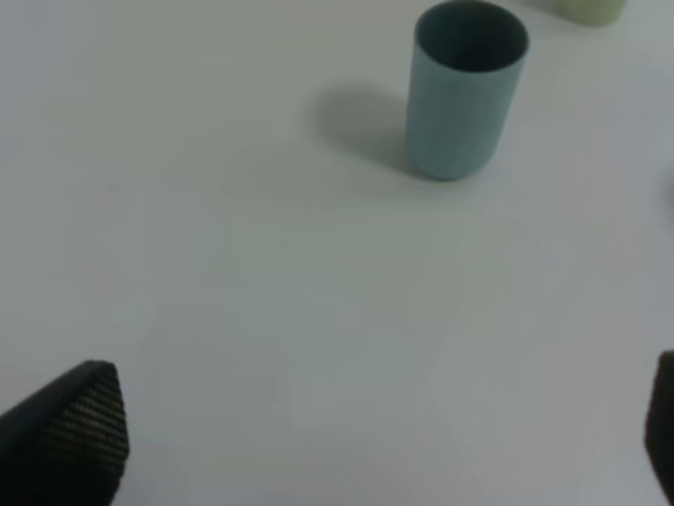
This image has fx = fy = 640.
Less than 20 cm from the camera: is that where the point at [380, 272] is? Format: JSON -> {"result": false}
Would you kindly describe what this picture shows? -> A blue-green cup stands on a plain whitish surface, with part of a pale yellow-green object at the top edge and dark gripper fingers at the lower left and right.
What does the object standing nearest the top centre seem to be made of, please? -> It seems to be made of plastic.
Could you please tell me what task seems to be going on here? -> The gripper seems to be open and approaching something on the surface, perhaps to pick it up.
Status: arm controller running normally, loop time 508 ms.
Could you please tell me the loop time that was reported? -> The reported loop time is 508 ms.
